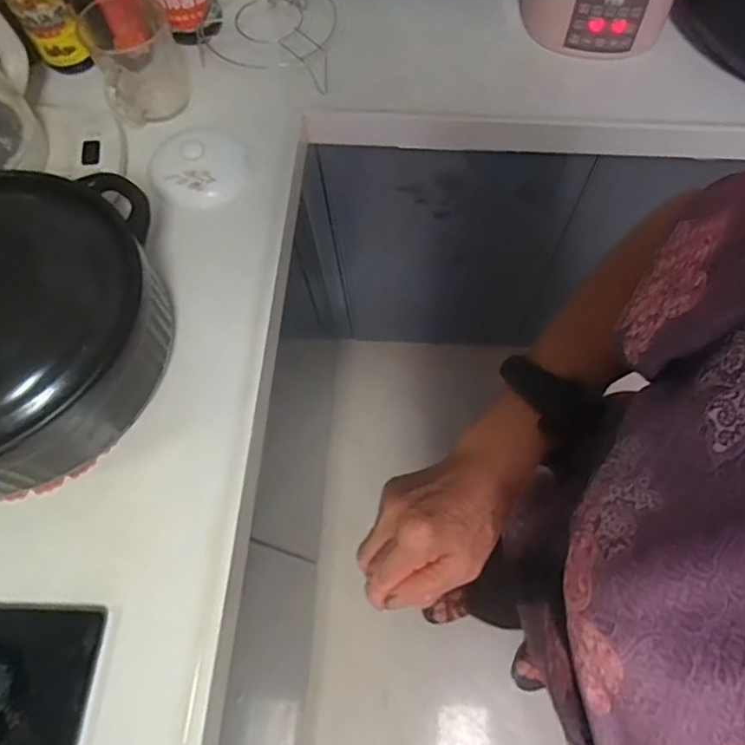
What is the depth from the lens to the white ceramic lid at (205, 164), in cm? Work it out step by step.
Edge pixels: (150, 169), (248, 169)
Actual size parallel to the image plane: about 10.6 cm
Size in the image = 248 - 150 = 98 px
Focal length: about 580 px
Distance = focal length * actual size / size in the image = 580 * 10.6 / 98 = 62.7 cm
